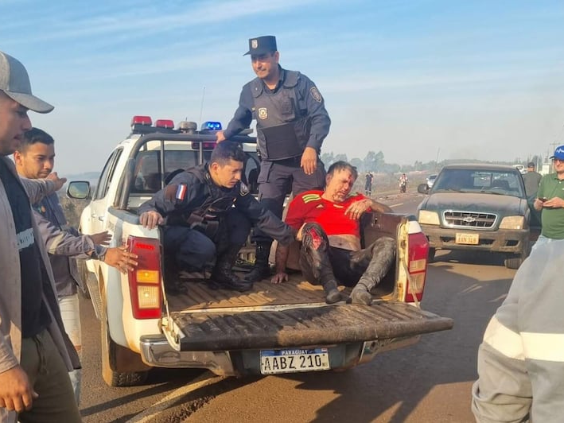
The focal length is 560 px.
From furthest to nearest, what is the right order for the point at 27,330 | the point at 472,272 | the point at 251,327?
the point at 472,272 → the point at 251,327 → the point at 27,330

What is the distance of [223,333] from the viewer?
3.30 metres

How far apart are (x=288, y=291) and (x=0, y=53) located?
3.03m

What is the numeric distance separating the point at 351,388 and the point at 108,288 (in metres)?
2.09

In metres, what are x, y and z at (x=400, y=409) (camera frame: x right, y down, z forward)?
(0.87, 1.45, 4.10)

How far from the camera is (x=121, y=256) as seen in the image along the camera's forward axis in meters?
3.22

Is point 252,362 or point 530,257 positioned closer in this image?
point 530,257

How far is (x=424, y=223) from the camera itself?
9.82m

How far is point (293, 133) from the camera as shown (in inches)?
222

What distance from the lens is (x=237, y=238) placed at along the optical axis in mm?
4794

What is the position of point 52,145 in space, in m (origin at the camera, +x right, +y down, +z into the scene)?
(-1.51, -0.44, 3.70)

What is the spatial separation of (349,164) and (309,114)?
31.8 inches

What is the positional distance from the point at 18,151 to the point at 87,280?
2.93 meters

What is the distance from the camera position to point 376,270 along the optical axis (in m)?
4.30

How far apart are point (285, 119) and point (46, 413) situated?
3847 mm

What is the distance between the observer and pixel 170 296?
172 inches

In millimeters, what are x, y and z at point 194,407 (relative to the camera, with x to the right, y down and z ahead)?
(-635, 1423, 4068)

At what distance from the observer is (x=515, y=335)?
4.26ft

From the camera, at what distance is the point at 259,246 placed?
520 cm

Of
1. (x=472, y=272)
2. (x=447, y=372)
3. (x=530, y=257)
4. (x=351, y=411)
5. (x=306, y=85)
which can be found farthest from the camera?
(x=472, y=272)

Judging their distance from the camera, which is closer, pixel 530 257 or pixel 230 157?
pixel 530 257

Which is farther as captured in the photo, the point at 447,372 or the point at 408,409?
the point at 447,372

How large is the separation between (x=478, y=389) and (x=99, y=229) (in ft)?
15.4
